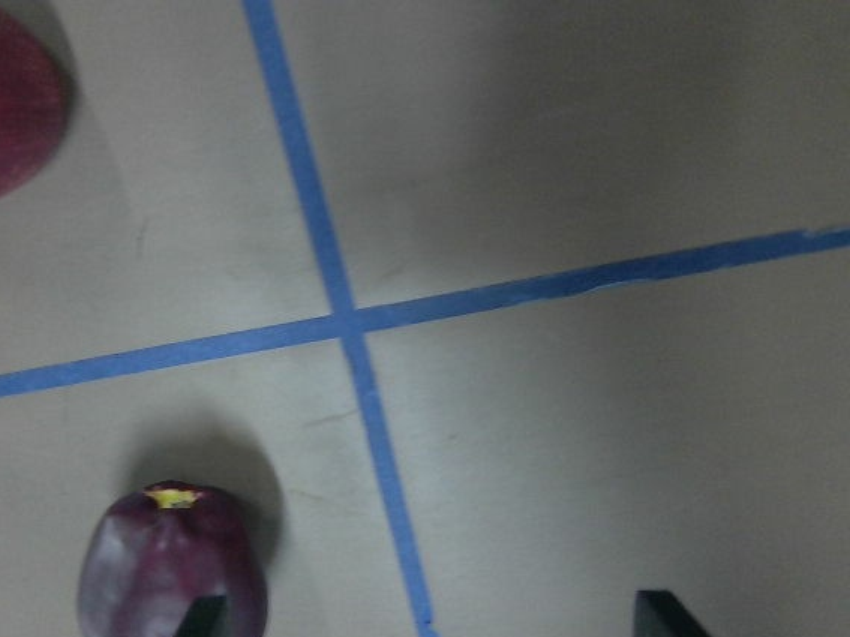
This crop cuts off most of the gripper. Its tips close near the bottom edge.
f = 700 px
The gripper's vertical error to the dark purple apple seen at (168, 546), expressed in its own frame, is 1.0 inches down.
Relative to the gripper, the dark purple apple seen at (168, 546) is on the left.
